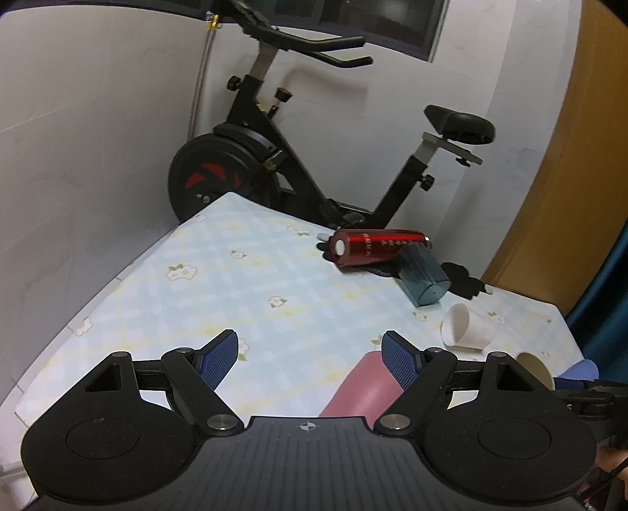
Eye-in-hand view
| nearest pick (point [202, 311], point [420, 378]) | Point [420, 378] |
| deeper object, point [250, 324] vs point [429, 227] | Point [429, 227] |
| depth of point [358, 31] | 0.905 m |
| depth to point [260, 324] | 0.354 m |
| point [198, 114] depth estimate | 1.093 m |
| distance between point [198, 114] and point [260, 324] | 1.124 m |
